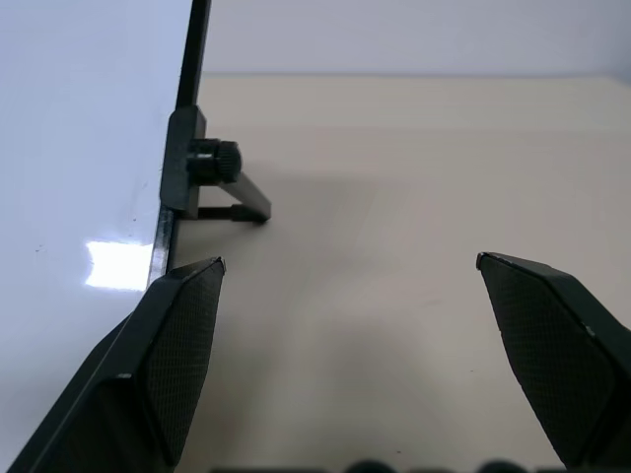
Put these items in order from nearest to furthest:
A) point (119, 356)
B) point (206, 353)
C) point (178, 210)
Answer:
point (119, 356) → point (206, 353) → point (178, 210)

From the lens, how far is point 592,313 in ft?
0.220

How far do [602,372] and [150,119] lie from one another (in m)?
0.146

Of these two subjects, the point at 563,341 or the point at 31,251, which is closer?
the point at 563,341

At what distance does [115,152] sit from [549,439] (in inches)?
5.87

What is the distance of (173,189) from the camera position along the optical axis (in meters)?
0.123

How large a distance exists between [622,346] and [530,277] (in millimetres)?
20

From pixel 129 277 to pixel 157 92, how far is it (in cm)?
6.9

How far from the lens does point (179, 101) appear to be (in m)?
0.141

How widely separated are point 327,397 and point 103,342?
128 millimetres

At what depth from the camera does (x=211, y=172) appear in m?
0.127

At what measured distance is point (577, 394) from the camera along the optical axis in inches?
2.61

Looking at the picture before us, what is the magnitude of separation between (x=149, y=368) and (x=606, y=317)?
0.077 m

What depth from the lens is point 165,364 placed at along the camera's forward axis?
0.215 ft

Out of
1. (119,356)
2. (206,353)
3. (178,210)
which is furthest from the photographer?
(178,210)

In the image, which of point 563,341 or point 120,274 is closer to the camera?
point 563,341

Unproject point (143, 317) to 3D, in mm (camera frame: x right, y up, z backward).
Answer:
(-29, -14, -68)

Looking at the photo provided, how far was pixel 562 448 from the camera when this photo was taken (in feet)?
0.229

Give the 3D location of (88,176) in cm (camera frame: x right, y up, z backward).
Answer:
(-7.8, 2.1, -13.6)

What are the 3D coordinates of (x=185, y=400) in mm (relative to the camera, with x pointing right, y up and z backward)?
(-23, -31, -73)

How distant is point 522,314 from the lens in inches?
3.25

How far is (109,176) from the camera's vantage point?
0.445 ft

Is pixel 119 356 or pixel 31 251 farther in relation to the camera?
pixel 31 251
